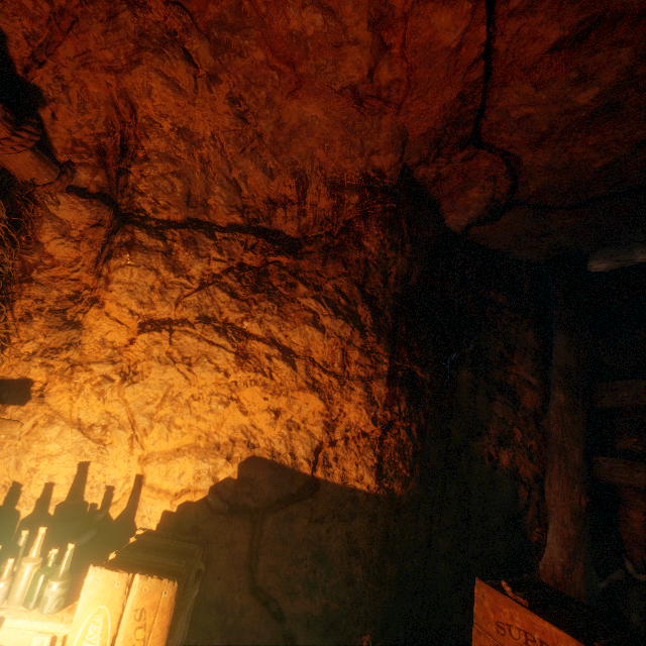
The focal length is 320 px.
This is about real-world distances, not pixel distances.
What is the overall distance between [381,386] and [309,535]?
1.47 m

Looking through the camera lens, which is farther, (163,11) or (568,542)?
(568,542)

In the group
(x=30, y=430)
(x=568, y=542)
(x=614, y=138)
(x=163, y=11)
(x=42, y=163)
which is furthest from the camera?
(x=568, y=542)

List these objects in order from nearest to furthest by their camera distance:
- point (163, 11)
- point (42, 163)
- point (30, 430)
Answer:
point (163, 11) < point (42, 163) < point (30, 430)

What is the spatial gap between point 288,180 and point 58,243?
2215mm

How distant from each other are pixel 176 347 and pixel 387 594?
2.85 metres

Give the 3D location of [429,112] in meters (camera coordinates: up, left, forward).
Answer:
(1.55, -0.78, 2.38)

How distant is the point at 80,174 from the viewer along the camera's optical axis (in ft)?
9.52

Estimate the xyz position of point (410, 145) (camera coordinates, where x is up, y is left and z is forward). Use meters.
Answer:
(1.53, -0.75, 2.78)

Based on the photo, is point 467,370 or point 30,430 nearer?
point 30,430

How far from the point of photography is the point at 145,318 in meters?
3.01

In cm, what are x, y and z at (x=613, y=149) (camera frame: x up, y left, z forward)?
(125, -210, 233)

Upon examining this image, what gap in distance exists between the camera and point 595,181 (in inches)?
104

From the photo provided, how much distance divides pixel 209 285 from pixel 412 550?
3187mm

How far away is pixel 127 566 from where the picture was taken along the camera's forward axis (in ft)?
7.25

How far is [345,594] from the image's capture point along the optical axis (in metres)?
2.66

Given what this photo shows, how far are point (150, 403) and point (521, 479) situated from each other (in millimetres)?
3869

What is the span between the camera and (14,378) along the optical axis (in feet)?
9.24

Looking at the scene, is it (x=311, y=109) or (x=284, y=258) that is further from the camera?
(x=284, y=258)

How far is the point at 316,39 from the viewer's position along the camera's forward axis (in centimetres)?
201

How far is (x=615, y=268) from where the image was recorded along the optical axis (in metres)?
3.89

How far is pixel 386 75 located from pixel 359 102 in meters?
0.31

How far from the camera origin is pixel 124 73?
7.52 ft
